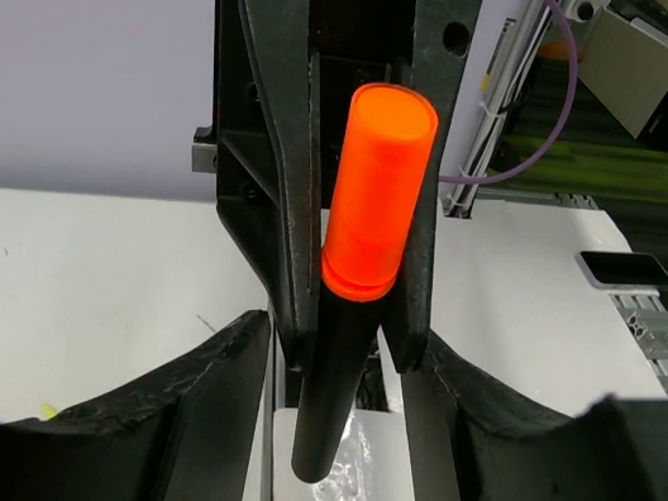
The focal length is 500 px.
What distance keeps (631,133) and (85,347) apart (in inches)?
131.32

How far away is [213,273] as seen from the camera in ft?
2.17

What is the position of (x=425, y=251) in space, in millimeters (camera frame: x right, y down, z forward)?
(20, 0, 110)

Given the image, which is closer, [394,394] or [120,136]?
[394,394]

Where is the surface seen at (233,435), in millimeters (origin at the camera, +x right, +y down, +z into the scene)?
(-23, 42, 112)

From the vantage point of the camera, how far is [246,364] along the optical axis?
125 millimetres

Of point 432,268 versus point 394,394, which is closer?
point 432,268

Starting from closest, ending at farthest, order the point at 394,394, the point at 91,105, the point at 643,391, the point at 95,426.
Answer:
the point at 95,426, the point at 394,394, the point at 643,391, the point at 91,105

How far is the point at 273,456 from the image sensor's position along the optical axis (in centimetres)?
49.2

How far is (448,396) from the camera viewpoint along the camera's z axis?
3.31 inches

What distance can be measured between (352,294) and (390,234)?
0.050ft

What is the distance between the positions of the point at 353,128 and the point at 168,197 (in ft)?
2.50

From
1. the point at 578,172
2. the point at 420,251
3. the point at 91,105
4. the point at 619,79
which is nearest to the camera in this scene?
the point at 420,251

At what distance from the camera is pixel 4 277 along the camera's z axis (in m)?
0.61

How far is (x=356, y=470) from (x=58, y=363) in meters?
0.34

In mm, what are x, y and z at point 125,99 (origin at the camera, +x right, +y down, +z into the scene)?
(-280, -203, 683)

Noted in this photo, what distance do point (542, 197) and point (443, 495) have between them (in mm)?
910

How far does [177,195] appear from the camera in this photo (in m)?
0.79

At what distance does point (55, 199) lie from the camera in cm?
72.0

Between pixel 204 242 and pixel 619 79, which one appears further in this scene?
pixel 619 79

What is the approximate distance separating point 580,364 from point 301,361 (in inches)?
25.13

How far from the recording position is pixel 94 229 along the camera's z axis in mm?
688

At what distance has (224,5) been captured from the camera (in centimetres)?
13.6
